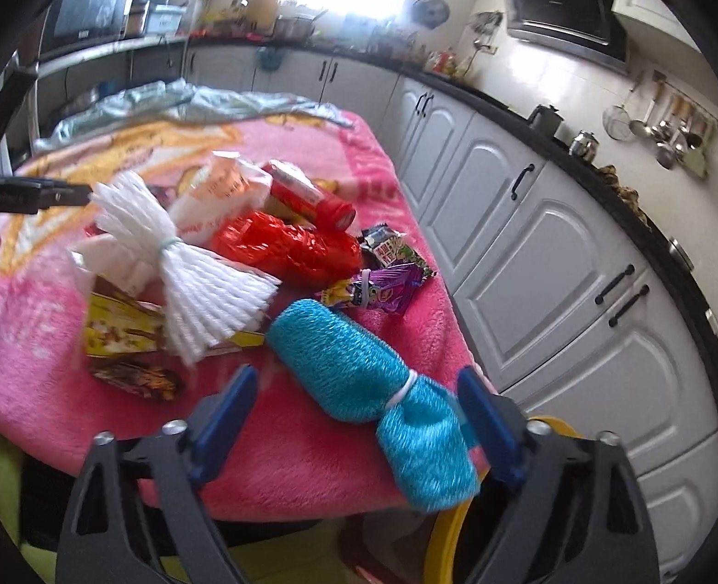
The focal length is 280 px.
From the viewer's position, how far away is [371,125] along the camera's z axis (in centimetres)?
156.6

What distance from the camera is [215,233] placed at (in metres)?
0.182

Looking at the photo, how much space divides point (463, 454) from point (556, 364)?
24.96 inches

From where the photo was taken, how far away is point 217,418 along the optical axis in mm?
75

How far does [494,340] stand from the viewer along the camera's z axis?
0.790m

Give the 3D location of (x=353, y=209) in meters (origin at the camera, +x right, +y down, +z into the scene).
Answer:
(-0.005, -0.065, 0.215)

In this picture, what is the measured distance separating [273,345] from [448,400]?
0.109m

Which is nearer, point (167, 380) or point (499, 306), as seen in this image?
point (167, 380)

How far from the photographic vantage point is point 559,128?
0.944 metres

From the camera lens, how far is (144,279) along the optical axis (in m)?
0.147

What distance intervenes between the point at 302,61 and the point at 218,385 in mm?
1695

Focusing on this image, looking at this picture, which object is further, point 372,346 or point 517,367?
point 517,367

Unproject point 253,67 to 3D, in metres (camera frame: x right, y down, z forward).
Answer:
(-0.582, -1.243, 1.109)

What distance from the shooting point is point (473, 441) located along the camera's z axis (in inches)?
5.19

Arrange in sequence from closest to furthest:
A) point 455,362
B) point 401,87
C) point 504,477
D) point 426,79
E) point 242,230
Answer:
point 504,477, point 242,230, point 455,362, point 426,79, point 401,87

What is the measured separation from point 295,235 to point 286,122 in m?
0.429

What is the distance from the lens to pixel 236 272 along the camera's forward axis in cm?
14.2

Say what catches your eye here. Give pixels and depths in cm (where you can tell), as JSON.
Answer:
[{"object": "white foam net", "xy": [194, 273]}, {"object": "yellow-rimmed bin", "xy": [443, 545]}, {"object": "blue tied scrubber", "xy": [360, 379], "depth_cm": 14.4}]
